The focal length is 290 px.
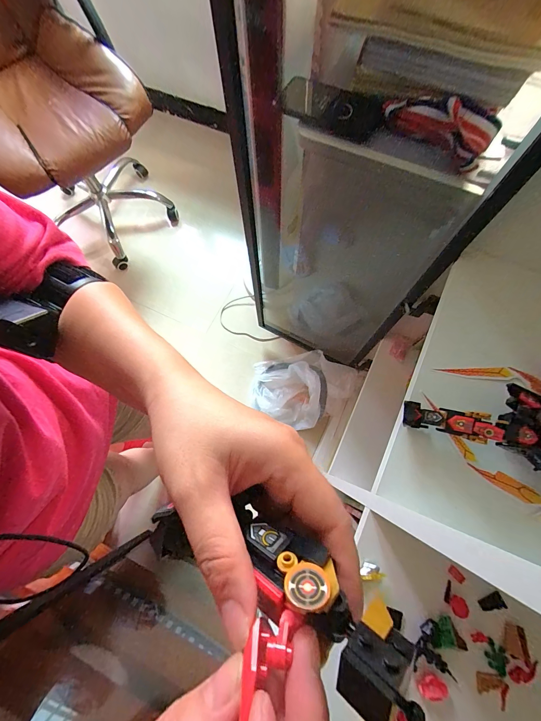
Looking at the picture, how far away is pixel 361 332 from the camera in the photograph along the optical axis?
1032mm

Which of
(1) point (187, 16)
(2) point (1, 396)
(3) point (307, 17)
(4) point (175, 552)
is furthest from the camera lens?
(1) point (187, 16)

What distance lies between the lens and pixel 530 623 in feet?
0.968

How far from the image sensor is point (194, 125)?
129.4 centimetres

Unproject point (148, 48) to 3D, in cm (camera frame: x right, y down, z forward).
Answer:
(-49.9, -127.6, 120.3)

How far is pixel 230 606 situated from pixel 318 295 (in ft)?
3.557

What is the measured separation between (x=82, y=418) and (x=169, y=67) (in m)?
1.513

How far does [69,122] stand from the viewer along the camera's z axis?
810 millimetres

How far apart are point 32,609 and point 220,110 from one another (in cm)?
158.0

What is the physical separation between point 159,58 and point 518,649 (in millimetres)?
1907

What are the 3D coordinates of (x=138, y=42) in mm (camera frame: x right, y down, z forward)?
(-542, -1307, 1208)

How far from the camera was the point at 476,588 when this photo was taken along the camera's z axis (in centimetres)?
30.5

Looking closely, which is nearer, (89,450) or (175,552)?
(175,552)

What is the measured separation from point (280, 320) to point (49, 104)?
2.984 ft

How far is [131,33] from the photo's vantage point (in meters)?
1.191

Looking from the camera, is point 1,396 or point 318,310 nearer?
point 1,396

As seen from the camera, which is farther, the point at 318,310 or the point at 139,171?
the point at 139,171

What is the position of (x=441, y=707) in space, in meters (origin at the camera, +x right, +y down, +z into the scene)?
(0.162, 0.328, 0.278)

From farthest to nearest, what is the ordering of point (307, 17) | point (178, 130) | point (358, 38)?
point (178, 130), point (307, 17), point (358, 38)

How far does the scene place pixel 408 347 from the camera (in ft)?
2.252

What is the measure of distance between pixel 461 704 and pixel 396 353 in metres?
0.569

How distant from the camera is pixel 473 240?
0.403 m

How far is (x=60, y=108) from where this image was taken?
0.809m
